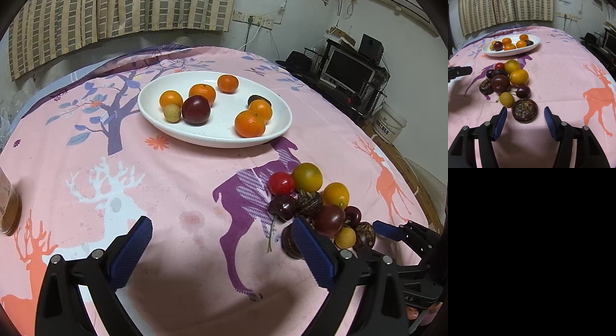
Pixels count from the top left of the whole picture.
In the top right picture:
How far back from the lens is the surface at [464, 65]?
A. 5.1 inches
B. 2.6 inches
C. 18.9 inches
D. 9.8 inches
D
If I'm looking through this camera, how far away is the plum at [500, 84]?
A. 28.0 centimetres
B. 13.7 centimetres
B
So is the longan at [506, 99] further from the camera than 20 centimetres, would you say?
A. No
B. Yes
A
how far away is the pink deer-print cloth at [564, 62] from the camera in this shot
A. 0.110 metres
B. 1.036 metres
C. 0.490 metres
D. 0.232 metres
D
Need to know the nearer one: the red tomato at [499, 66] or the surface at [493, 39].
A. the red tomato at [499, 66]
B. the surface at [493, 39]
A
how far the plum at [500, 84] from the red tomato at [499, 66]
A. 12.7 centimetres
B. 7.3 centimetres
B
